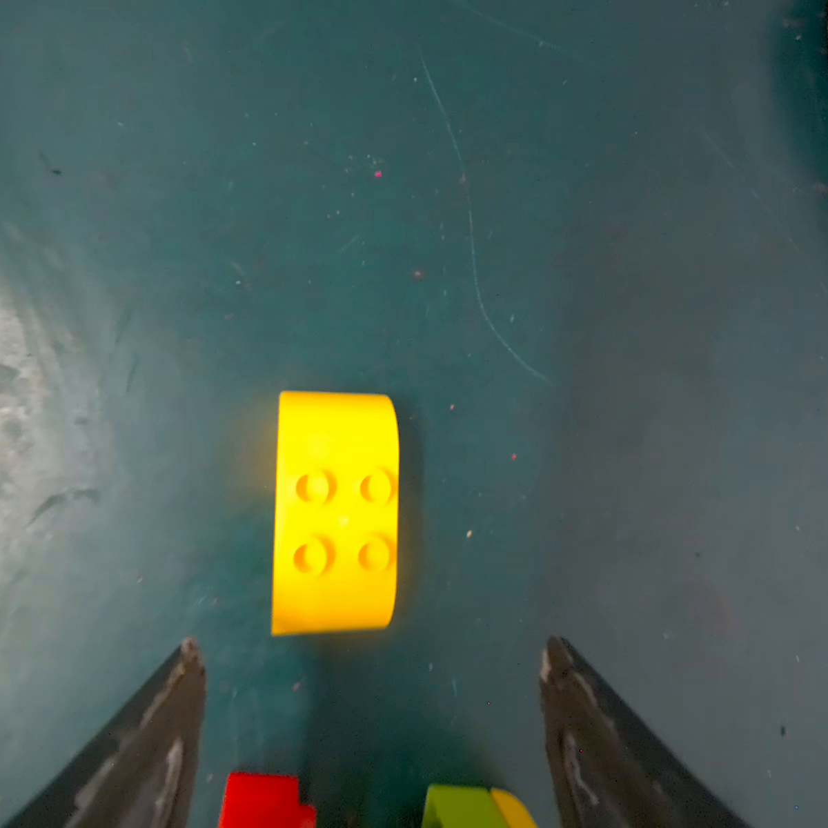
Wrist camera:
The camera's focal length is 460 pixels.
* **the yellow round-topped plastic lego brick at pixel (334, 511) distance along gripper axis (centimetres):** 3.1
